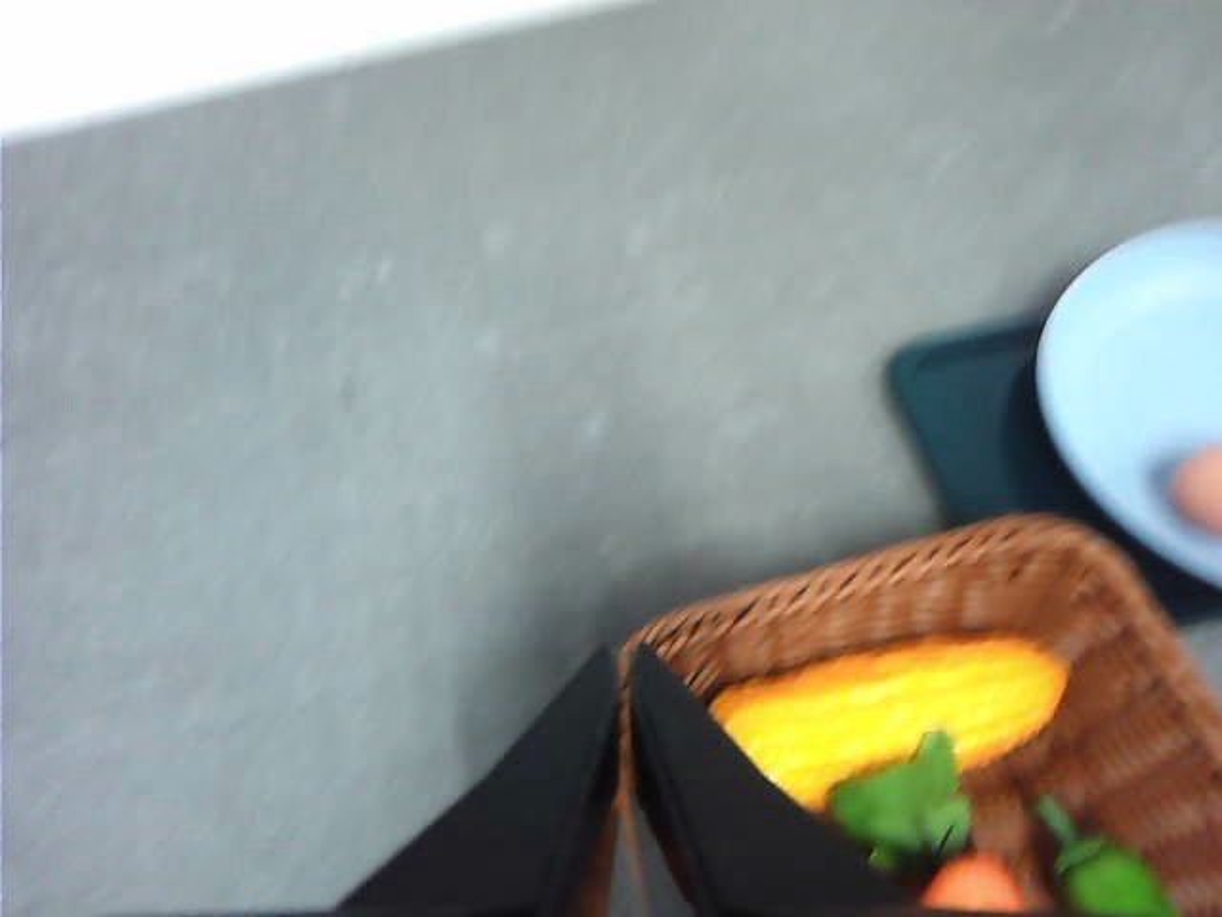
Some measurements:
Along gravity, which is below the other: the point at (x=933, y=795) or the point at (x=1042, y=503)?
the point at (x=1042, y=503)
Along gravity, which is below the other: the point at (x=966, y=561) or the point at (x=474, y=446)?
the point at (x=474, y=446)
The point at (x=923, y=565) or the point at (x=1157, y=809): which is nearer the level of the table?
the point at (x=1157, y=809)
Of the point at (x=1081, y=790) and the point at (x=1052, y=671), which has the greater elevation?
the point at (x=1052, y=671)
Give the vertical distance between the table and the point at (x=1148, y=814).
3.4 cm
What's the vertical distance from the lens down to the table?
36.6 cm
